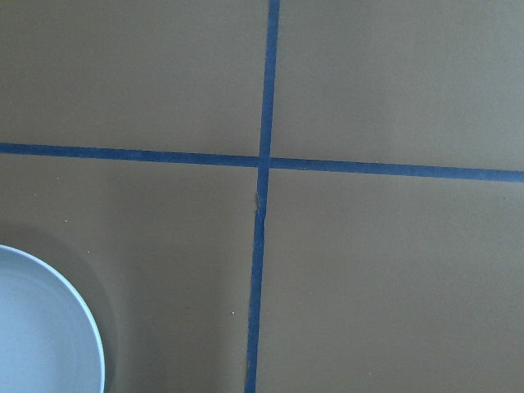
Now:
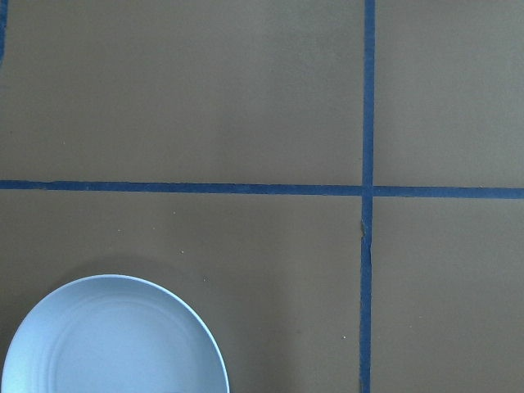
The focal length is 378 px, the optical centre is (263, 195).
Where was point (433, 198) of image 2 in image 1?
[329, 172]
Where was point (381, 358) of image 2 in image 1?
[269, 334]
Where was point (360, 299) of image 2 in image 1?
[251, 273]
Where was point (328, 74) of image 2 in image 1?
[229, 38]
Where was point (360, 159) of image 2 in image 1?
[258, 129]
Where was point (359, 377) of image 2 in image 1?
[247, 354]
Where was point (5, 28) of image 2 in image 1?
out of view
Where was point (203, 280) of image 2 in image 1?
[87, 251]
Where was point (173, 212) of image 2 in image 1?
[57, 177]
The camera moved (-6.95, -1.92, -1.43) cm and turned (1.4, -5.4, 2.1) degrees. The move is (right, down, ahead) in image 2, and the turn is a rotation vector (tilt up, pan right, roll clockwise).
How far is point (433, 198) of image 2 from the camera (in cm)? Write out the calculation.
In image 1: (329, 172)
Lens distortion: small
Corrected for the turn = (329, 172) rotated by (-1.4, 5.4, -2.1) degrees = (366, 178)
Parallax in x = 366 − 433 = -67 px
Pixels from centre = 366 − 263 = 103 px
Depth = (focal length × move right − pixels from centre × move ahead) ÷ parallax = (378 × (-6.95) − 103 × (-1.43)) ÷ (-67) = (-2627.1 − (-147.29)) ÷ (-67) = -2479.81 ÷ (-67) = 37.0 cm
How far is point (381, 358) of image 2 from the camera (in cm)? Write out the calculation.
In image 1: (269, 334)
Lens distortion: small
Corrected for the turn = (269, 334) rotated by (-1.4, 5.4, -2.1) degrees = (310, 345)
Parallax in x = 310 − 381 = -71 px
Pixels from centre = 310 − 263 = 47 px
Depth = (focal length × move right − pixels from centre × move ahead) ÷ parallax = (378 × (-6.95) − 47 × (-1.43)) ÷ (-71) = (-2627.1 − (-67.21)) ÷ (-71) = -2559.89 ÷ (-71) = 36.1 cm
